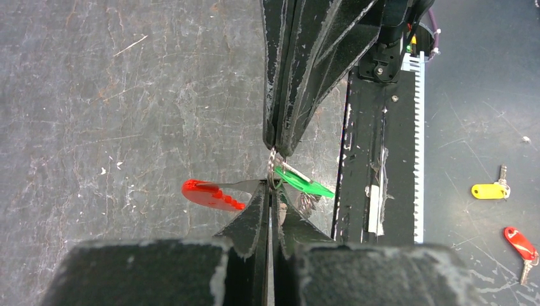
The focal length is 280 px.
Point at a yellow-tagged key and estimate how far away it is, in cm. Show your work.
Position in the image: (486, 191)
Opposite edges: (471, 191), (506, 191)
Apparent size = 506 − 471 = 35 px
Actual size ≈ 5.1 cm
Distance from the camera = focal length × actual size ÷ apparent size = 280 × 5.1 ÷ 35 = 40.8 cm
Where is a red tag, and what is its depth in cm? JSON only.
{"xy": [514, 236], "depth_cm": 39.1}
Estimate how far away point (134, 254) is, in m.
0.033
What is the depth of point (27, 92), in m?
0.449
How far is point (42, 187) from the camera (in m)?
0.400
